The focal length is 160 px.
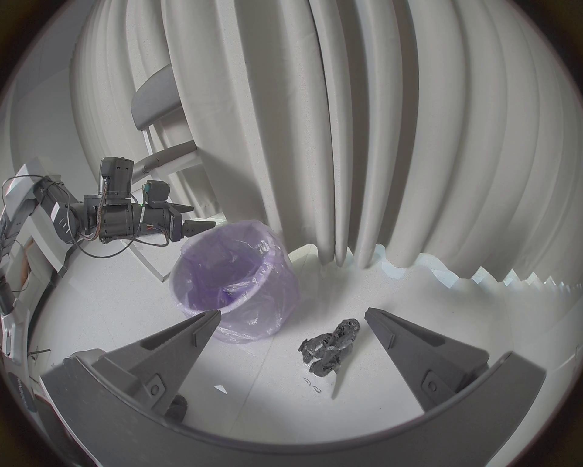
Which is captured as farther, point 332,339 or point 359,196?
point 359,196

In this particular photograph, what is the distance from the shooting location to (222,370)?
12.00 inches

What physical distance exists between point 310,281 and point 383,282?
23.3 centimetres

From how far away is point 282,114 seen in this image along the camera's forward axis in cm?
30.8

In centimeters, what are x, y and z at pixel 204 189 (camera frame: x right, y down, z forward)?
(-44.7, -23.4, 74.4)

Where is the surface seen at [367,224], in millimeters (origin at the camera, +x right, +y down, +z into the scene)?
(201, -26, 381)

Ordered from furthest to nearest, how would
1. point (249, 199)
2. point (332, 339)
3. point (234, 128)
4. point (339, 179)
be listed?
point (249, 199)
point (234, 128)
point (339, 179)
point (332, 339)

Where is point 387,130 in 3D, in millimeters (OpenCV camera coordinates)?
(183, -194, 233)

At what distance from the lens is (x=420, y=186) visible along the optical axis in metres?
0.28

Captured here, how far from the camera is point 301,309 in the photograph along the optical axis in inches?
16.92

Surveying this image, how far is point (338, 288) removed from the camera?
455mm

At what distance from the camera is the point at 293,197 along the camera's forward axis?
1.475ft

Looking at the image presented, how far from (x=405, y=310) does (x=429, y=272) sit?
183mm

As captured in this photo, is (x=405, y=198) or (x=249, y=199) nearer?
(x=405, y=198)

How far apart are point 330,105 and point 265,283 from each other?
0.33m

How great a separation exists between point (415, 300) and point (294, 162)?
20.57 inches

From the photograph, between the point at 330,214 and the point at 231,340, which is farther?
the point at 330,214

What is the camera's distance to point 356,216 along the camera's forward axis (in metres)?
0.42

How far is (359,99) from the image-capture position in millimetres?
238

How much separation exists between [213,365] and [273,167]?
0.54 meters

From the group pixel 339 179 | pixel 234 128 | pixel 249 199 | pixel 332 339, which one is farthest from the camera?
pixel 249 199

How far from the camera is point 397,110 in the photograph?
0.20 m

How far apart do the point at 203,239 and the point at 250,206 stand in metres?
0.27
